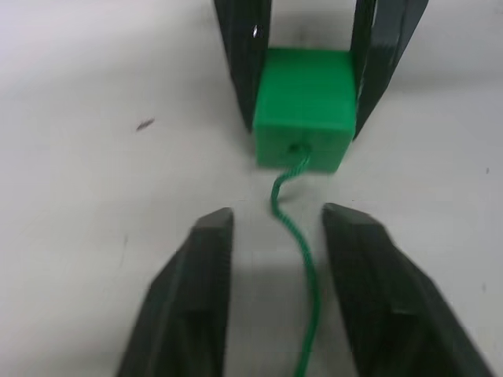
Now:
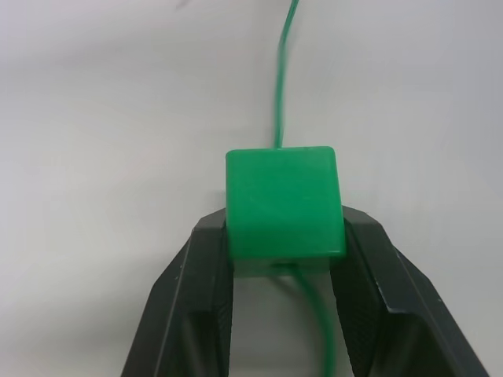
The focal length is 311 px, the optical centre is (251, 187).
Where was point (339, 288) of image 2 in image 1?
on the gripper
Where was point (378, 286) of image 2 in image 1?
on the gripper
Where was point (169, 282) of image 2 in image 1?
on the gripper
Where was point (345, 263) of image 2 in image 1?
on the gripper
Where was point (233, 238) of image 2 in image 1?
moved
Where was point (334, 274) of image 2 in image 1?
on the gripper
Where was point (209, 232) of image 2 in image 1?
on the gripper
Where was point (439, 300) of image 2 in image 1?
on the gripper
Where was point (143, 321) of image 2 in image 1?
on the gripper
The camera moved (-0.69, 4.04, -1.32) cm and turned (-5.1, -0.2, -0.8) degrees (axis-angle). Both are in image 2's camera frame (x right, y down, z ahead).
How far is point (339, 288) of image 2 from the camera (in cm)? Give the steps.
Match in image 1: it moves with the camera, so can't triangulate
Estimated depth ≈ 7.9 cm
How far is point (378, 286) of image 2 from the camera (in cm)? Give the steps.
Match in image 1: it moves with the camera, so can't triangulate
Estimated depth ≈ 6.0 cm
